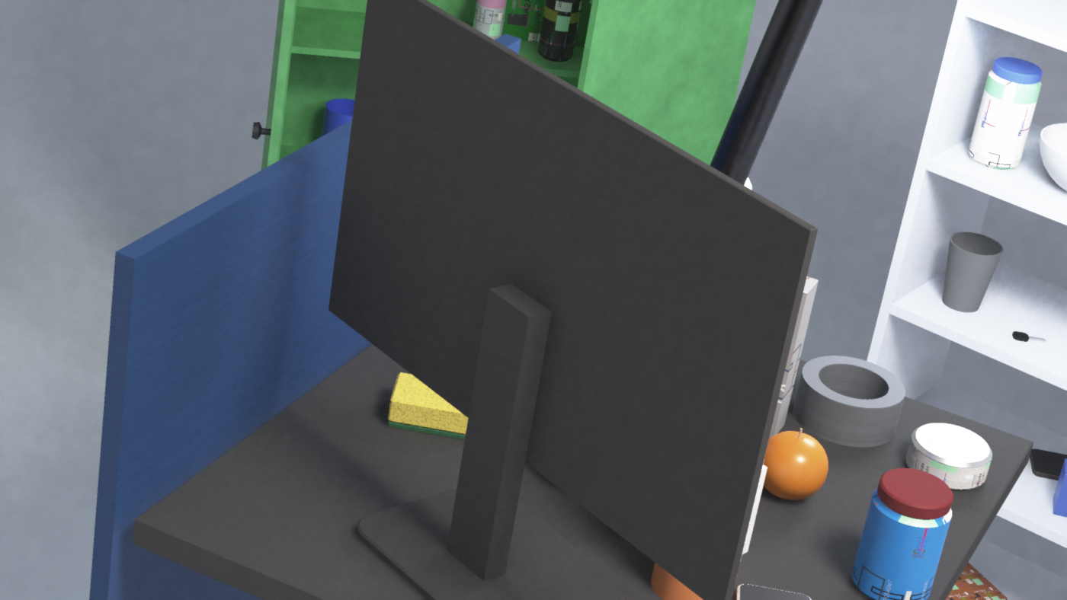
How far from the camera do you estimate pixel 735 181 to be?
1686 mm

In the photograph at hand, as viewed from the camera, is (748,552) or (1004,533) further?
(1004,533)

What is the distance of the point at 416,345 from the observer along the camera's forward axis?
6.693 feet

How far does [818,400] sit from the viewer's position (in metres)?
2.321

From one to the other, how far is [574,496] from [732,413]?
225 millimetres

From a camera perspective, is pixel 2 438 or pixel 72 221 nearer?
pixel 2 438

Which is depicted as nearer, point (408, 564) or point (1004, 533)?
point (408, 564)

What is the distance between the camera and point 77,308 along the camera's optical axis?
12.906 feet

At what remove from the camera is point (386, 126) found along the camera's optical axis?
2.014m

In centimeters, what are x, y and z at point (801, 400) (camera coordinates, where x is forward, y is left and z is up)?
(234.7, -28.4, -10.6)

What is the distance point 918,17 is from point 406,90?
4387 millimetres

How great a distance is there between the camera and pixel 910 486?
204.2 cm

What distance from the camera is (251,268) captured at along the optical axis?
82.15 inches

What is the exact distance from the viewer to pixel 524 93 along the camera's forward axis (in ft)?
6.077

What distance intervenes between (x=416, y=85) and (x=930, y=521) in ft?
2.015

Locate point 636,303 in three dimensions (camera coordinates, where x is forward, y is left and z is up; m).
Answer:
(1.792, -0.083, -0.003)

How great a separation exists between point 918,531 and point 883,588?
0.230ft

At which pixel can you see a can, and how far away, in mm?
(950, 455), 2268 mm
